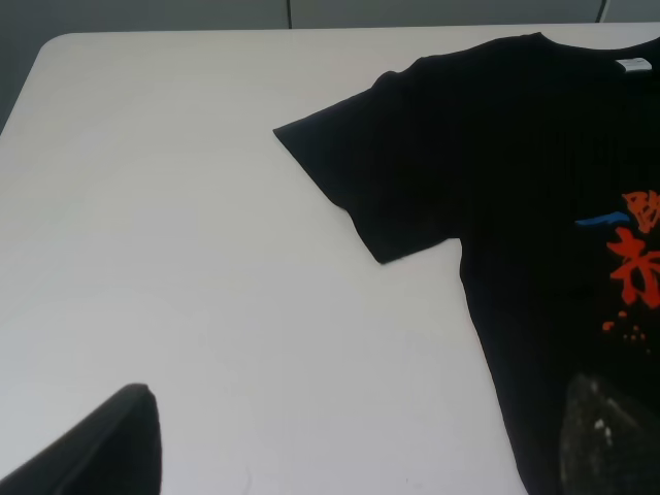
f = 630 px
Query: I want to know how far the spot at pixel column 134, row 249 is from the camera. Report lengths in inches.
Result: Relative to the camera, the spot at pixel column 134, row 249 sits at a depth of 19.3 in.
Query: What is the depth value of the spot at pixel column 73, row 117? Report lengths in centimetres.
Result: The range from the camera to the spot at pixel column 73, row 117 is 59.0 cm.
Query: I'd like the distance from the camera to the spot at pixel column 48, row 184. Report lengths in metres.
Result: The camera sees the spot at pixel column 48, row 184 at a depth of 0.535 m.
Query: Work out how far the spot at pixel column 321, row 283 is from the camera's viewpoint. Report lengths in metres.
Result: The camera sees the spot at pixel column 321, row 283 at a depth of 0.469 m.
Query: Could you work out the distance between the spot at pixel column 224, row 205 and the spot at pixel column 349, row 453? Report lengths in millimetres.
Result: The straight-line distance between the spot at pixel column 224, row 205 and the spot at pixel column 349, row 453 is 230 mm.
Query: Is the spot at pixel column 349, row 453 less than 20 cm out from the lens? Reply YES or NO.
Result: NO.
